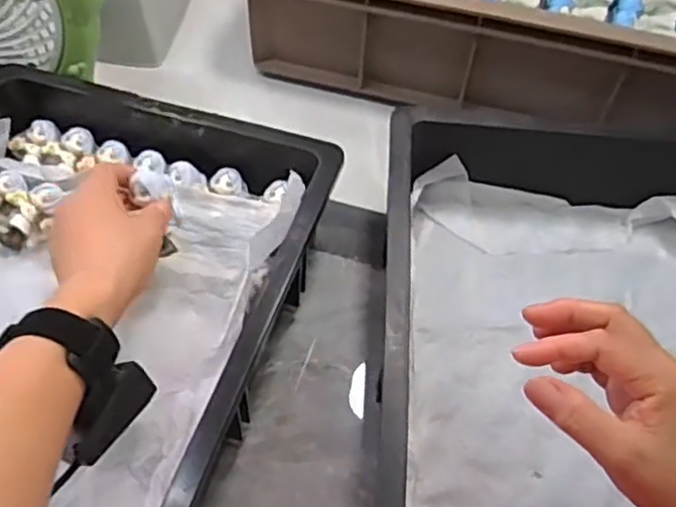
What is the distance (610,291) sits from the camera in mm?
550

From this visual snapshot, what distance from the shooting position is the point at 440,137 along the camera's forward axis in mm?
569

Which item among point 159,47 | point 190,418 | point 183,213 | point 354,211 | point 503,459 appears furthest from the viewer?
point 159,47

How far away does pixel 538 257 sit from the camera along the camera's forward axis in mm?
572

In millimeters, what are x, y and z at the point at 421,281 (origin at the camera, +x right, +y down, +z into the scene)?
(69, 27, 557)

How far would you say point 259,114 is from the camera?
67.9 centimetres

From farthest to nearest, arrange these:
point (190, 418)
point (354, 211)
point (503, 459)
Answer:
1. point (354, 211)
2. point (503, 459)
3. point (190, 418)

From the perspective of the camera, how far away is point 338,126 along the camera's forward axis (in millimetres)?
681

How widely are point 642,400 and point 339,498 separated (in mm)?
215

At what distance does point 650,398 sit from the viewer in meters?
0.329

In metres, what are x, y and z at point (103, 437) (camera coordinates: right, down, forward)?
(-0.142, 0.112, 0.380)

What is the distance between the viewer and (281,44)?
2.238 ft

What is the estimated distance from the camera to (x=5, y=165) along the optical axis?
1.813 ft

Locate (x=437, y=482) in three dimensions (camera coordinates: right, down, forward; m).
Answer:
(0.070, 0.161, 0.446)

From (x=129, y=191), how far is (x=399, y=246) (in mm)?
195

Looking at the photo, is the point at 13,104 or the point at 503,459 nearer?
the point at 503,459

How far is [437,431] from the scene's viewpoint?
0.466m

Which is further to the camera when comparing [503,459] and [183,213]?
[183,213]

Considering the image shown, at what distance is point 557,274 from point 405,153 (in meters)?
0.166

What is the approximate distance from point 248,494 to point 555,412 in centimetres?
22.6

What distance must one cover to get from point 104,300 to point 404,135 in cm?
27.2

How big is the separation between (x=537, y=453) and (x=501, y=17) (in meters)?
0.373
